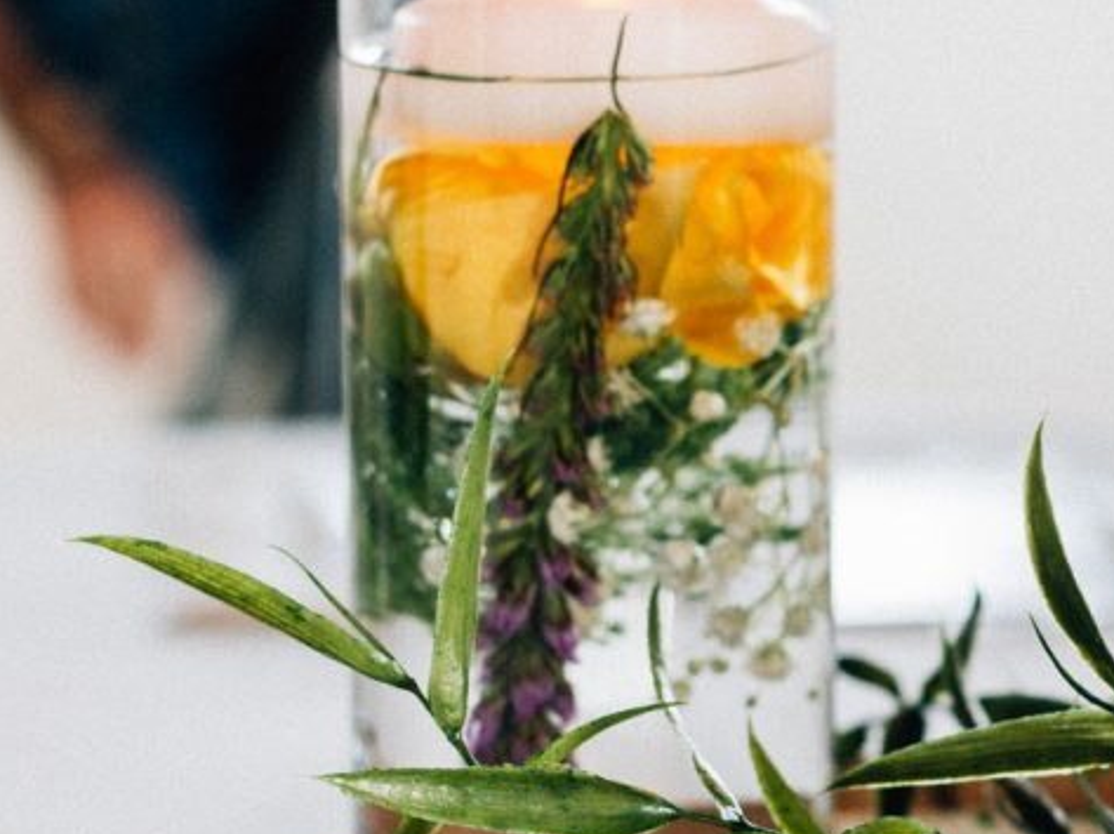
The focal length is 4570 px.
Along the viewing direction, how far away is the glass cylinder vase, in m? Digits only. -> 0.807
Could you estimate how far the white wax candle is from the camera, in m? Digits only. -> 0.812
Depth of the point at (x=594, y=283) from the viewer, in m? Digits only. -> 0.803
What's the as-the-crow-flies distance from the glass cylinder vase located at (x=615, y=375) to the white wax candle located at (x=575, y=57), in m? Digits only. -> 0.057
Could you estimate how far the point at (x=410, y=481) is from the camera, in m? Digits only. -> 0.823
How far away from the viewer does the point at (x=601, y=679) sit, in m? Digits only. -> 0.818
